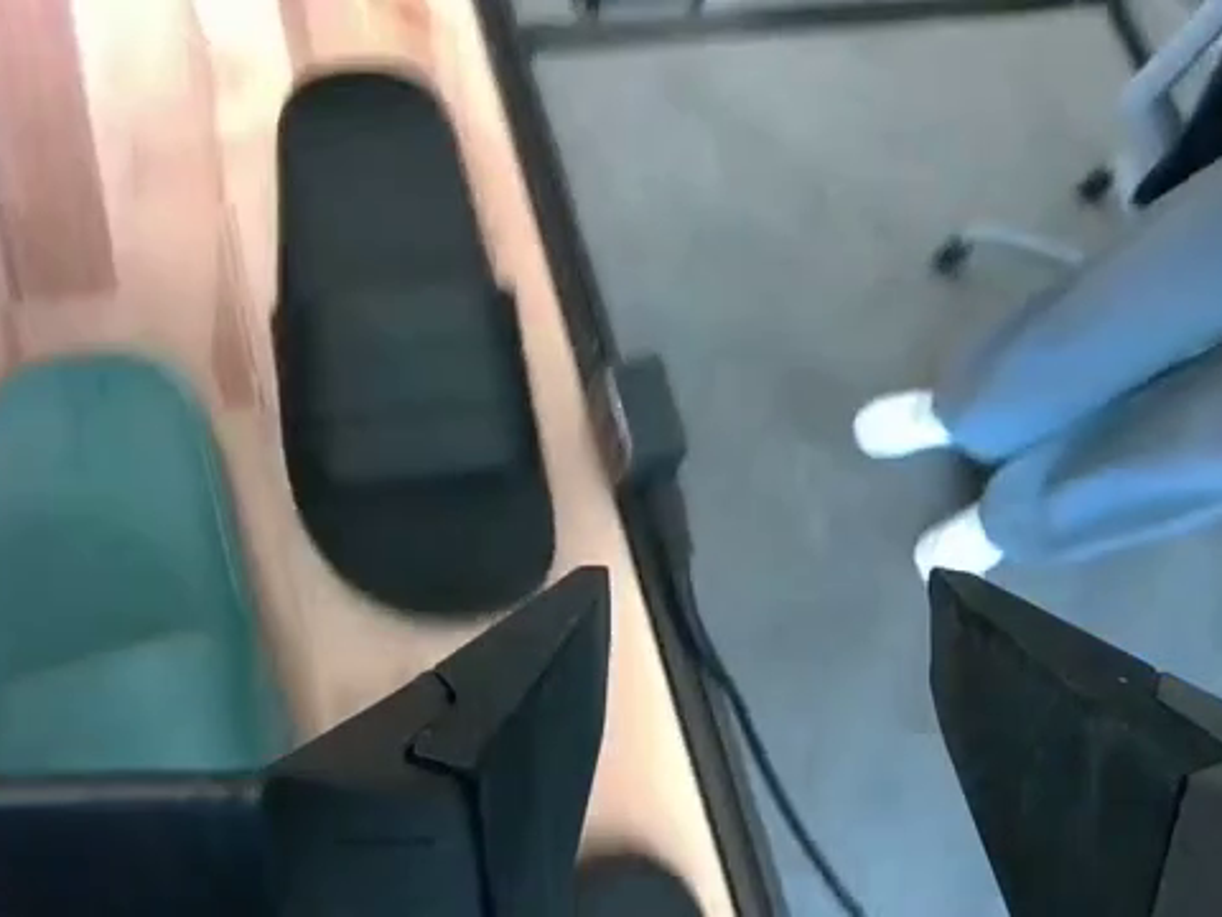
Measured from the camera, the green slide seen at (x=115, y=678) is 25.2 centimeters away.
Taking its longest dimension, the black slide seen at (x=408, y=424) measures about 24.5 centimeters.
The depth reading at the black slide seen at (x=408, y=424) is 31.1 centimeters.
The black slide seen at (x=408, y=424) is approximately 9.1 centimeters in width.
